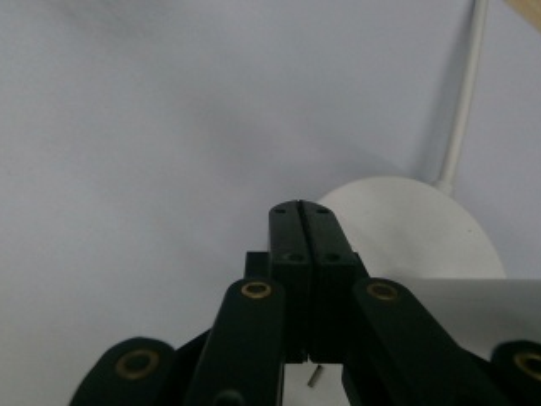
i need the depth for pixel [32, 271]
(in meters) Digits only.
0.136
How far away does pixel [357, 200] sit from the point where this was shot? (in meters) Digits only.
0.146
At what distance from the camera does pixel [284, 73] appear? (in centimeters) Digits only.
17.9
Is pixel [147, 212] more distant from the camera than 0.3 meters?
no
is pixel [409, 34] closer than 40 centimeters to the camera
yes
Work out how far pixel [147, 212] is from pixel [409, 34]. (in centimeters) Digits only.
16.7
